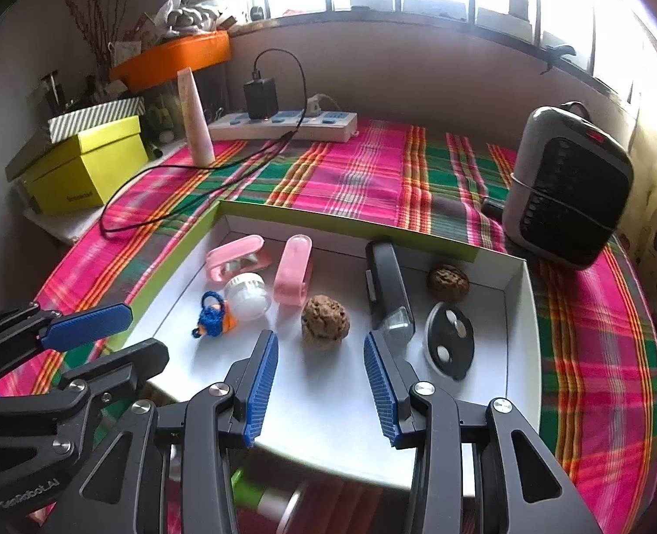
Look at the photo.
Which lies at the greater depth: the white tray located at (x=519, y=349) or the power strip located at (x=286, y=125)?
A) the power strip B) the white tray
A) the power strip

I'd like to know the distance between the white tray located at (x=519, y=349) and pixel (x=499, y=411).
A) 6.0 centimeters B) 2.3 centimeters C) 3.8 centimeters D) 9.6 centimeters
D) 9.6 centimeters

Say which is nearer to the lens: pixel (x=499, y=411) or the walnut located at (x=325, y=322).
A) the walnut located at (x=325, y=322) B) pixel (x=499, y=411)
B) pixel (x=499, y=411)

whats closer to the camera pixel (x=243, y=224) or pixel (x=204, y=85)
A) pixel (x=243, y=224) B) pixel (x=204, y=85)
A) pixel (x=243, y=224)

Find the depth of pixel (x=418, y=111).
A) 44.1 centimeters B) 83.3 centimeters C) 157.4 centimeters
A) 44.1 centimeters

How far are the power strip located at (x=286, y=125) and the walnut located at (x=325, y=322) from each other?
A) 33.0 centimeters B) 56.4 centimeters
A) 33.0 centimeters

